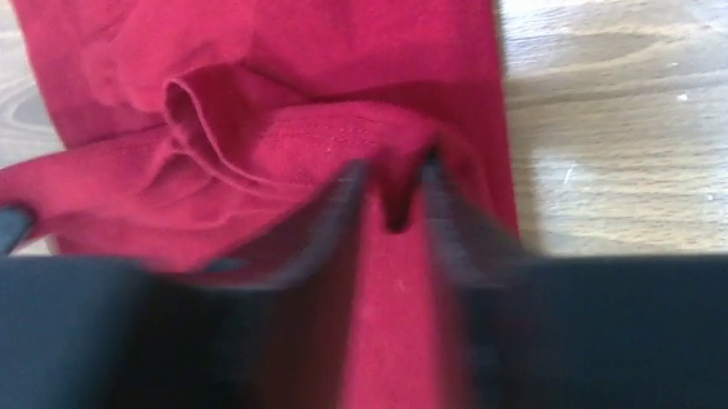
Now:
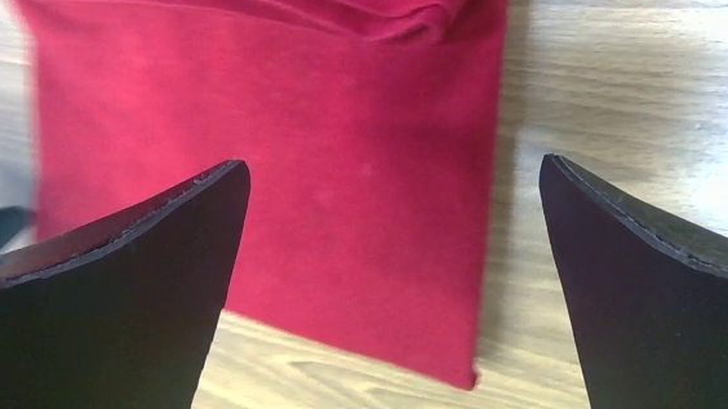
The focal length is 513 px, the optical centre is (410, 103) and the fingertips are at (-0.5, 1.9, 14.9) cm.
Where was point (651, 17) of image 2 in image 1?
[640, 103]
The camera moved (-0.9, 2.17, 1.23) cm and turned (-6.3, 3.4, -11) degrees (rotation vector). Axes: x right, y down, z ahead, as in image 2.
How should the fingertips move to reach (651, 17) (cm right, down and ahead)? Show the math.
In image 1: (640, 103)
Lens distortion: small
Corrected for the turn = (640, 103) rotated by (6.3, -3.4, 11) degrees = (606, 88)
Parallax in y = 88 - 17 = 71 px
Pixels from centre = 88 - 103 = -15 px
Depth = (focal length × move down - pixels from centre × move ahead) / parallax = (513 × 2.17 - (-15) × 1.23) / 71 = (1113.21 - (-18.45)) / 71 = 1131.66 / 71 = 15.9 cm
Right of the camera = (x - centre x) × depth / focal length = (651 - 410) × 15.9 / 513 = 7.5 cm
Down from the camera = (y - centre y) × depth / focal length = (17 - 103) × 15.9 / 513 = -2.7 cm
Offset = (right, down, depth) - fingertips = (7.5, -2.7, 15.9) - (-0.5, 1.9, 14.9) = (8.0, -4.6, 1.0) cm
Between the fingers? no
